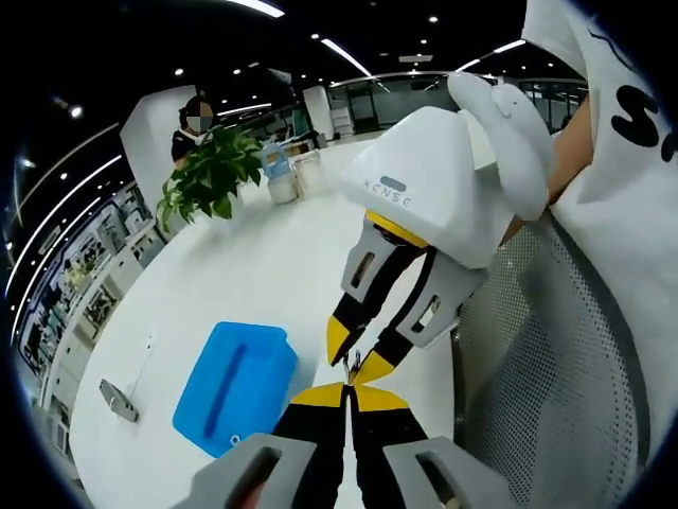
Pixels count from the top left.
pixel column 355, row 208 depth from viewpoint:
538 mm
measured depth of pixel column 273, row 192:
664 mm
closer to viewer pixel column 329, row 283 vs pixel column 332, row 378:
Pixel column 332, row 378
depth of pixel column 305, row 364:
260 mm
